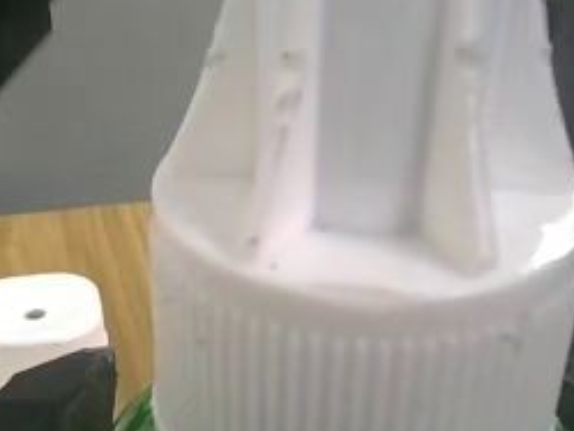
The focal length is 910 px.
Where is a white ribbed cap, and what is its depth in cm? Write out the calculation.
Pixel: (374, 208)
Opposite edges: (169, 154), (570, 154)
Size in pixels = 570 − 169 = 401 px
True size ≈ 2.6 cm
Distance = focal length × true size ÷ size in pixels = 910 × 2.6 ÷ 401 = 5.9 cm
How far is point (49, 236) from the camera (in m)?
0.519
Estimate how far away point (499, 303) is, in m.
0.053
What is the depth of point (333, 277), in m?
0.053
